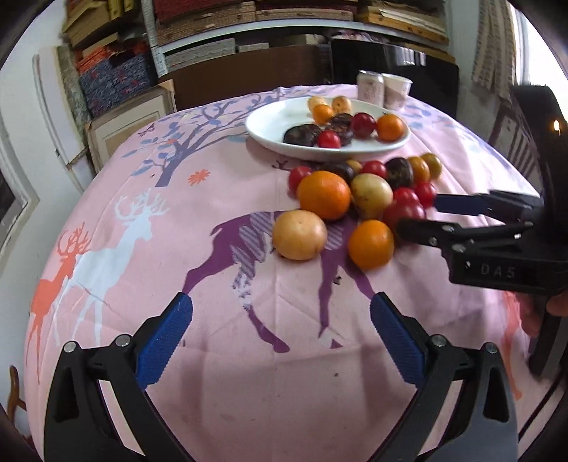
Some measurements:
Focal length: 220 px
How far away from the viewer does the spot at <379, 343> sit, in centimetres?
~12.3 centimetres
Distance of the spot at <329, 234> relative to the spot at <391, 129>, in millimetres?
~205 millimetres
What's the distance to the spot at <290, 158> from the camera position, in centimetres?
~27.9 centimetres
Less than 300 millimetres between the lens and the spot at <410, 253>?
yes
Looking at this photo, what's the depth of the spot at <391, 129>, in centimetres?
~26.3 centimetres
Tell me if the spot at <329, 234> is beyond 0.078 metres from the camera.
yes
